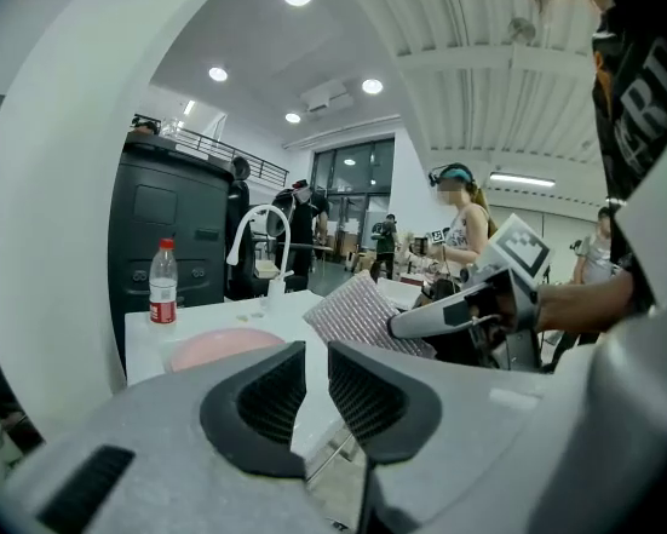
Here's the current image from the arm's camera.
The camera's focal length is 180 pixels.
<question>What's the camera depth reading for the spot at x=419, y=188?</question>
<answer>The depth is 418.4 cm.</answer>
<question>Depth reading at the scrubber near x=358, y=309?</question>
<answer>I'd say 19.0 cm.</answer>
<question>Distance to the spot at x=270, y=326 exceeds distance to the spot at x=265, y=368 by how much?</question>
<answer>I'd say 46.9 cm.</answer>
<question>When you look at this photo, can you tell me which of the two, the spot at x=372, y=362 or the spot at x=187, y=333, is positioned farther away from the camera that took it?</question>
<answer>The spot at x=187, y=333 is the farther one.</answer>
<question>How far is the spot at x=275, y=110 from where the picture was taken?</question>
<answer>It's 467.5 cm away.</answer>
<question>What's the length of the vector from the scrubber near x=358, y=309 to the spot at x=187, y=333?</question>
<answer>approx 43.9 cm</answer>
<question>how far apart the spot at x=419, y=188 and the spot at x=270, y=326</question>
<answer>Somewhere around 485.2 cm.</answer>
